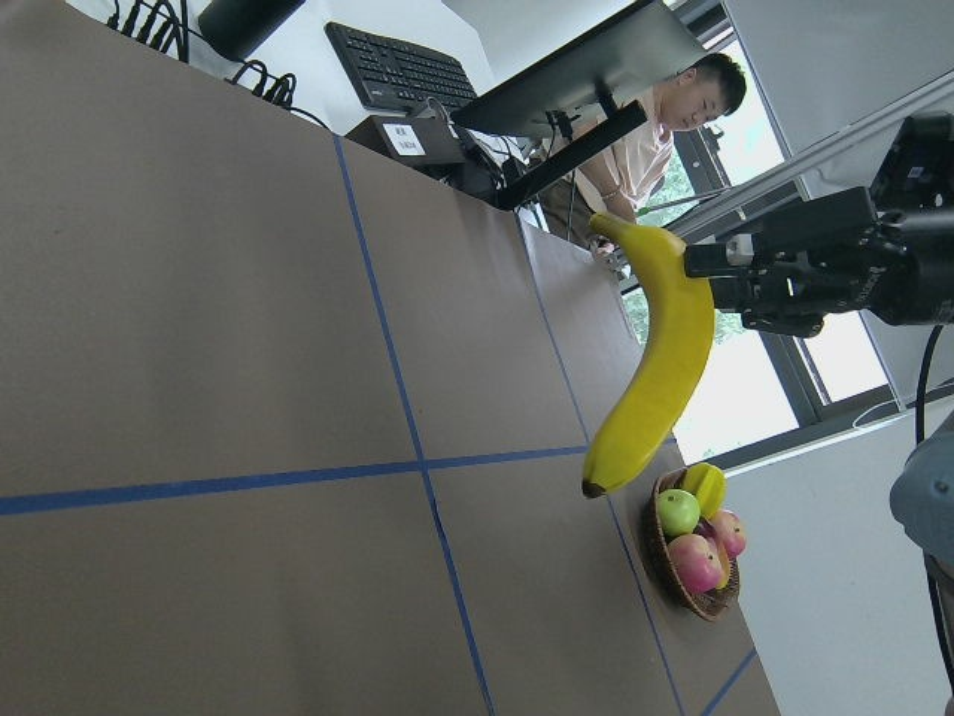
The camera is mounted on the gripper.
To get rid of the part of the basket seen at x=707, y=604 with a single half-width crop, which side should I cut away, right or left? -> right
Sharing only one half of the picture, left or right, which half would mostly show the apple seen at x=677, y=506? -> right
